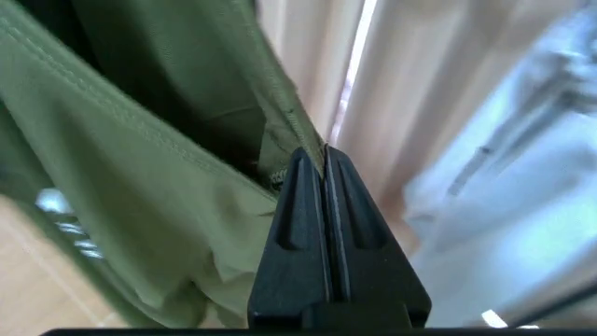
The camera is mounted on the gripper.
pixel (x=405, y=29) camera distance: 62.5 cm
sensor-to-pixel (x=474, y=66) distance: 61.0 cm
pixel (x=438, y=64) distance from viewpoint: 63.7 cm
measured depth of pixel (x=298, y=60): 80.7 cm
pixel (x=379, y=124) z distance from camera: 83.0 cm
